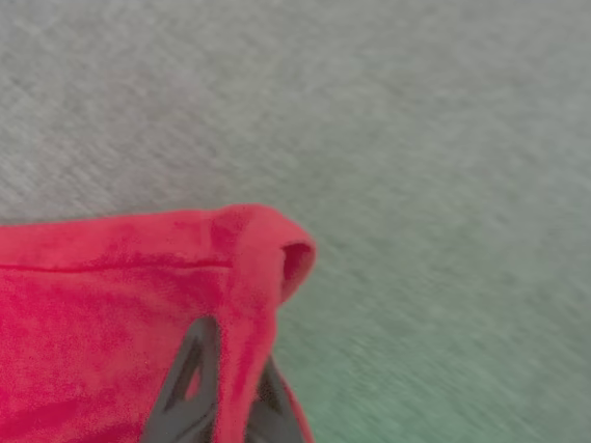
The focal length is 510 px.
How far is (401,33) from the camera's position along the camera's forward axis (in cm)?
14.5

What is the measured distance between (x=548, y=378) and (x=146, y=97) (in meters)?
0.122

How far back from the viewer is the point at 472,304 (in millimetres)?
136

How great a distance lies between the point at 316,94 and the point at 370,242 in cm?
4.0

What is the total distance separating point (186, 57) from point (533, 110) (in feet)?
0.308

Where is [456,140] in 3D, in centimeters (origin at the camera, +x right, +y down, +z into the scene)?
(4.1, -2.1, 14.3)

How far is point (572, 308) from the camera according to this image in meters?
0.142

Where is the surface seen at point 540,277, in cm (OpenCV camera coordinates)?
(6.2, 1.4, 14.2)

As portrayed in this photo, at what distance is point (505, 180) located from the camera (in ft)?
0.473

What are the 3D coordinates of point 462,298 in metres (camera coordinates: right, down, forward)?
(0.041, 0.019, 0.135)

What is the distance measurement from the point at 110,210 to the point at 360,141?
6.5 centimetres

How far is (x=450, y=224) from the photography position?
138 mm

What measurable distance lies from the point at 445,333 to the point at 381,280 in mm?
20

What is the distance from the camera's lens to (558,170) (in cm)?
14.9

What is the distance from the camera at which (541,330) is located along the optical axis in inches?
5.48

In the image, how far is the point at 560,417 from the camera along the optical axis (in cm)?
13.7

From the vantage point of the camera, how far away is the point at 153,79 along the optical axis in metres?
0.127

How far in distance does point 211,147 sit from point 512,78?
0.279 feet
